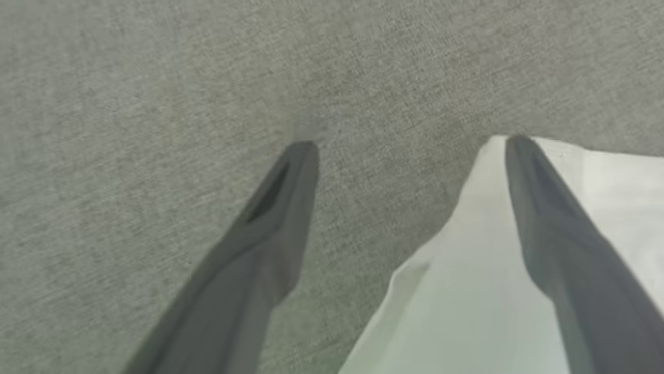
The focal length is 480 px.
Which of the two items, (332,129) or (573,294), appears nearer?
(573,294)

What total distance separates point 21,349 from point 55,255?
2.9 cm

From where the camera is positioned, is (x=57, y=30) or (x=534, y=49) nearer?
(x=534, y=49)

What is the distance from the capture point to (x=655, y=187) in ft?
0.457

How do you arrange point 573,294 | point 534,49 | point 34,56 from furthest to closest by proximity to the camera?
point 34,56 > point 534,49 > point 573,294

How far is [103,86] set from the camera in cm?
17.9

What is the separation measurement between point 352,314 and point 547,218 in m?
0.092

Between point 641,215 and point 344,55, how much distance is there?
113 millimetres

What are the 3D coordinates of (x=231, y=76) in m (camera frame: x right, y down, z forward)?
(-0.035, -0.039, 0.172)

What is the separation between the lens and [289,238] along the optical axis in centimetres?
8.8

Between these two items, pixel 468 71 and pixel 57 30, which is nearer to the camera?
pixel 468 71

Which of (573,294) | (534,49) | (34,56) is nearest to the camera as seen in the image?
(573,294)

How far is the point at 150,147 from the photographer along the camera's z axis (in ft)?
0.567

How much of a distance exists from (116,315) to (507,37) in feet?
0.512

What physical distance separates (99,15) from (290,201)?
0.137 meters

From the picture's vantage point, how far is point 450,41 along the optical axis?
0.528ft

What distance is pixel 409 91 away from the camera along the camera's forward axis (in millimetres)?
161

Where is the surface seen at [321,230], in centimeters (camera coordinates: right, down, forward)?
(-0.3, 1.3, 16.1)

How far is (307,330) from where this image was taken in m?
0.159

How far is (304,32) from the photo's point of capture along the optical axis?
6.69 inches

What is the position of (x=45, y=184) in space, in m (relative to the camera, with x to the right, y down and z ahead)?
(-0.092, -0.002, 0.177)

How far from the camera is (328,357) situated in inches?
6.19

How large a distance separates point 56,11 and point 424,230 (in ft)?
0.505
